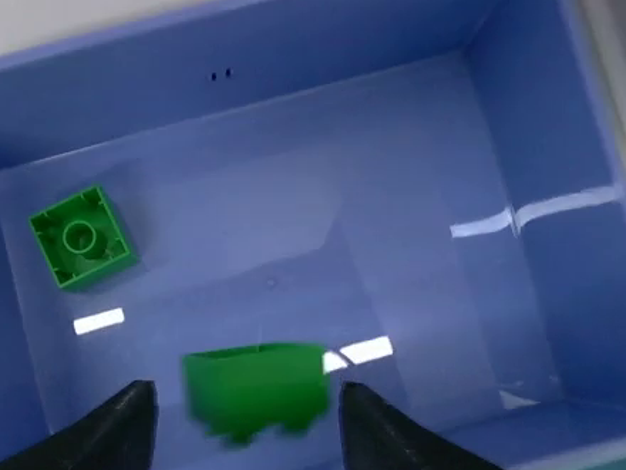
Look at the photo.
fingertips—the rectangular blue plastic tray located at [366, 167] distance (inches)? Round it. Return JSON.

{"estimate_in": 5}

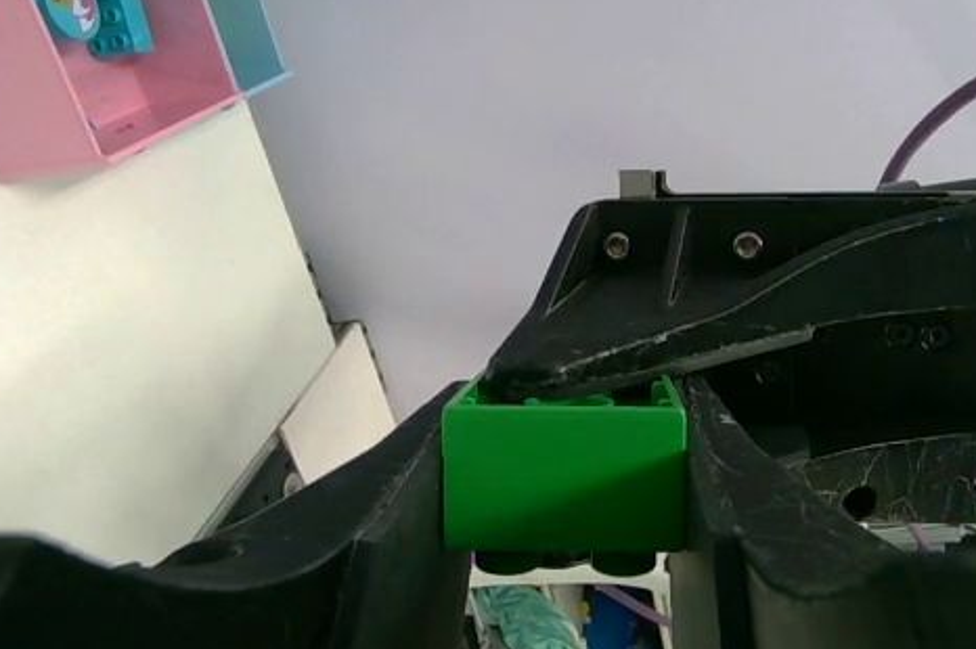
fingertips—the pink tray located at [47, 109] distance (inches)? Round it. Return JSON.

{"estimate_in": 16}

